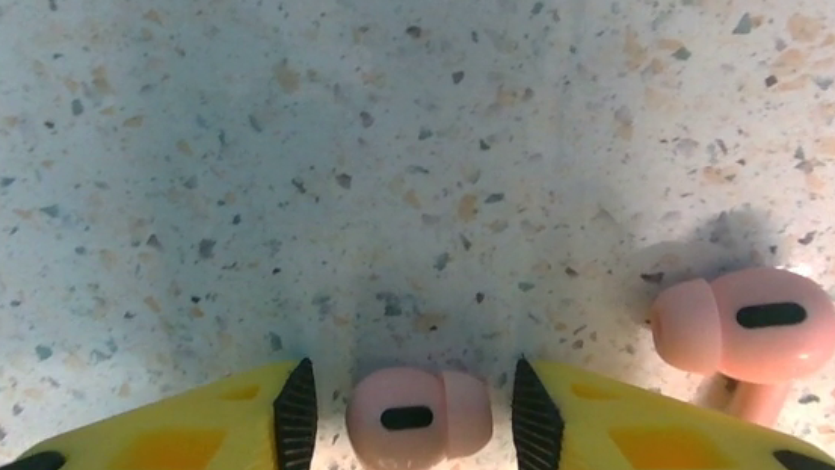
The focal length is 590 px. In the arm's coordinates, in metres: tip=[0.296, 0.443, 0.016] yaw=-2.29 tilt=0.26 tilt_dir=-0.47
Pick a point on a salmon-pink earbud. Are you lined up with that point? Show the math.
Salmon-pink earbud: at (760, 325)
Where the gripper would land: (414, 392)
Offset right in the picture ~ 0.046 m
Offset up in the picture ~ 0.018 m
Picture right, in the arm's axes = (cos(yaw), sin(yaw)) = (cos(-2.29), sin(-2.29)) = (-0.659, -0.752)
Picture up, in the arm's axes = (-sin(yaw), cos(yaw)) = (0.752, -0.659)
Move = offset right * picture right + offset up * picture up = 0.046 * (-0.659, -0.752) + 0.018 * (0.752, -0.659) = (-0.017, -0.046) m
Target = tip + move = (0.296, 0.443) + (-0.017, -0.046) = (0.279, 0.397) m
Length of the move = sqrt((-0.017)**2 + (-0.046)**2) = 0.049 m
Lined up (within 0.02 m)? 0.049 >= 0.02, so no
